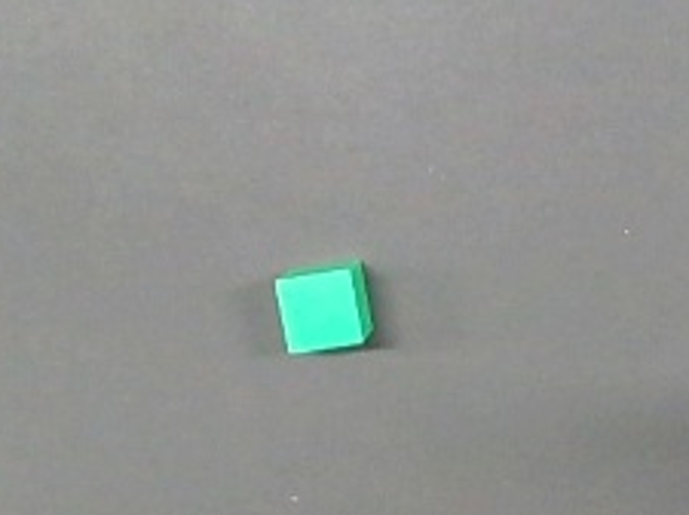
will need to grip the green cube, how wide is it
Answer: 42 millimeters
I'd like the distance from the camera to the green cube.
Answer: 560 millimeters
